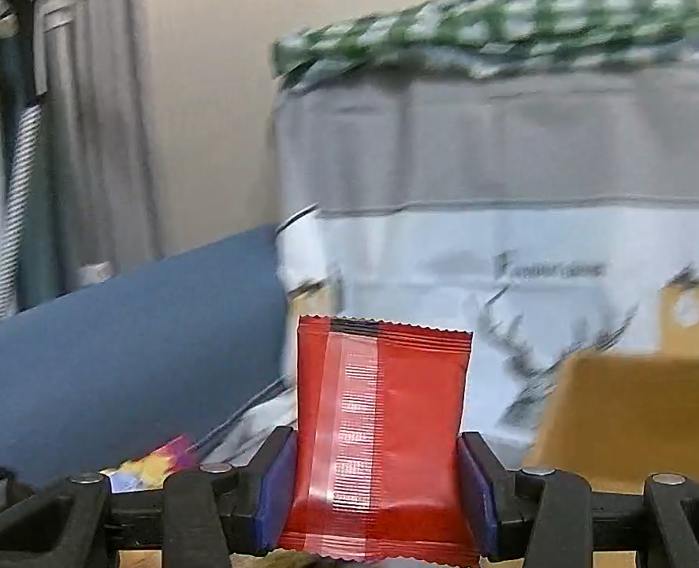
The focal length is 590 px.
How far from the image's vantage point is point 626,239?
58.3 centimetres

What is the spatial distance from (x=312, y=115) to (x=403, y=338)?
0.619 metres

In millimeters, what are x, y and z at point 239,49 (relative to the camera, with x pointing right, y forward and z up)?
(-199, 989, 422)

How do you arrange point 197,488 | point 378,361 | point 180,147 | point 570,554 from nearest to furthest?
1. point 570,554
2. point 197,488
3. point 378,361
4. point 180,147

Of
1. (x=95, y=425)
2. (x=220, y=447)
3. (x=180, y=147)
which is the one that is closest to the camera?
(x=95, y=425)

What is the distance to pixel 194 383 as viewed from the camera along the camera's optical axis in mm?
509

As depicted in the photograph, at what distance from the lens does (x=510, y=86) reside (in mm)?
644

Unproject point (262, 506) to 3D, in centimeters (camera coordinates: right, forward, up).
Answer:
(-1.5, 9.5, -3.8)

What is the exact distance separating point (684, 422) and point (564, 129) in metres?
0.381

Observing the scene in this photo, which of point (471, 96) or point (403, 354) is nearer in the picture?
point (403, 354)

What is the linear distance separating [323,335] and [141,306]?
405mm

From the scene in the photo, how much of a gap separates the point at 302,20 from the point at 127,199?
456 millimetres

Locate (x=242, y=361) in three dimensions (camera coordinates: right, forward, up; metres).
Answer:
(-0.106, 0.574, -0.076)

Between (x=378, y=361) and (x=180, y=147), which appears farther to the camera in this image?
(x=180, y=147)

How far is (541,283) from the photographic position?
2.059 ft

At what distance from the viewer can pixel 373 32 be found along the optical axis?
0.684 meters

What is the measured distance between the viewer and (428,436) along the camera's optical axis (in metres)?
0.140

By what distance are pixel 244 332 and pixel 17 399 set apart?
25.6cm

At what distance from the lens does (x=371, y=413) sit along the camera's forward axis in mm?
144

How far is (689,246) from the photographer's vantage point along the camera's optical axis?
55.0cm

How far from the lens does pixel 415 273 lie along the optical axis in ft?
2.284

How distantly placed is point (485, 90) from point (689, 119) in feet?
0.794

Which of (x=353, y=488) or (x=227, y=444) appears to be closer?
(x=353, y=488)
